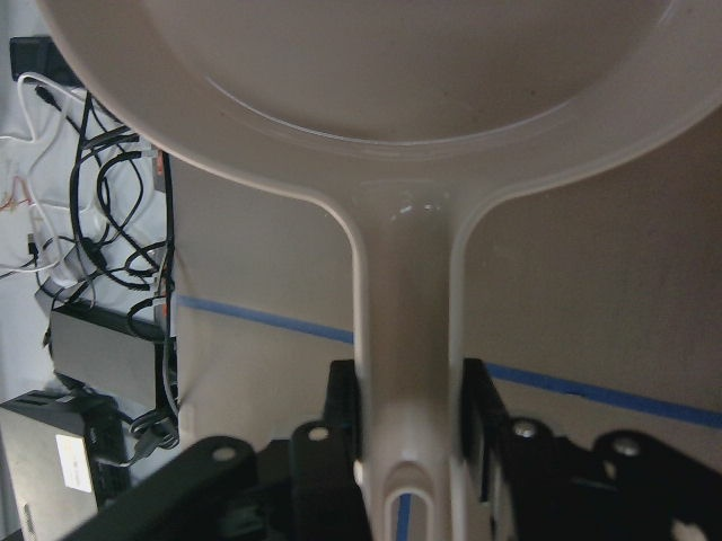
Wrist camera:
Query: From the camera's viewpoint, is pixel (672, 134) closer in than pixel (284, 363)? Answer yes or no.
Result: yes
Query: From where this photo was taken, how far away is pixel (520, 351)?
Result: 393 millimetres
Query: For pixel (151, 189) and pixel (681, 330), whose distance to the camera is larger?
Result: pixel (151, 189)
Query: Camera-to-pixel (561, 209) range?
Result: 351 millimetres
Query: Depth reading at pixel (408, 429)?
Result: 147 millimetres
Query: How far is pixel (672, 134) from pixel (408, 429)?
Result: 104 millimetres
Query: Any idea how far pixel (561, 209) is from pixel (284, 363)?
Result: 272 millimetres
